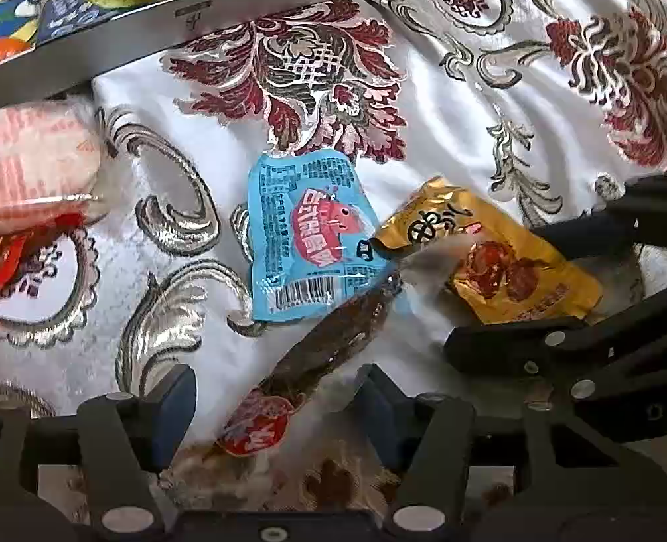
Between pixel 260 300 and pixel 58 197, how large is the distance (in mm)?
90

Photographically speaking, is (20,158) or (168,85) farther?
(168,85)

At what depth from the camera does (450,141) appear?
0.273 metres

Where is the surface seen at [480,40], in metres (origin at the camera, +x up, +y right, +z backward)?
(0.171, 0.115, -0.334)

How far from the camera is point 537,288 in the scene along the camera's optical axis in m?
0.197

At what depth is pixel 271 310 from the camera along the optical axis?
0.634 ft

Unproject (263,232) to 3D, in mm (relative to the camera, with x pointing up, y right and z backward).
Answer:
(17, -31, -214)

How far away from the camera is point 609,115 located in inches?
11.25

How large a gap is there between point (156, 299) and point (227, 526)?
13.1 cm

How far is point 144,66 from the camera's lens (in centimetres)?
24.3

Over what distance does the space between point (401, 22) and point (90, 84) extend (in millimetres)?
218

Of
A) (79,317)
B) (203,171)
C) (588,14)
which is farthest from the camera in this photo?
(588,14)

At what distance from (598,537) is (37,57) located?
0.277 m

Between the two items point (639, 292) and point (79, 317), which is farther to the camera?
point (639, 292)

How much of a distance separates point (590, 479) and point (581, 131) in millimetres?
261

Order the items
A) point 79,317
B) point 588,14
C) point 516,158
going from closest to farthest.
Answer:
point 79,317 → point 516,158 → point 588,14

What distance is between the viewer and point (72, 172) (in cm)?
17.7

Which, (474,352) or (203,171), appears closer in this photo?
(474,352)

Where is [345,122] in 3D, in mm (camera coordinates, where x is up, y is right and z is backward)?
(81, 8, -265)

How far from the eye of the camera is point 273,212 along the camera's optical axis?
0.221m

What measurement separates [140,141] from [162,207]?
0.134 feet

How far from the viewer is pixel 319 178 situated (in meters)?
0.233

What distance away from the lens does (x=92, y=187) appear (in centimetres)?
18.7
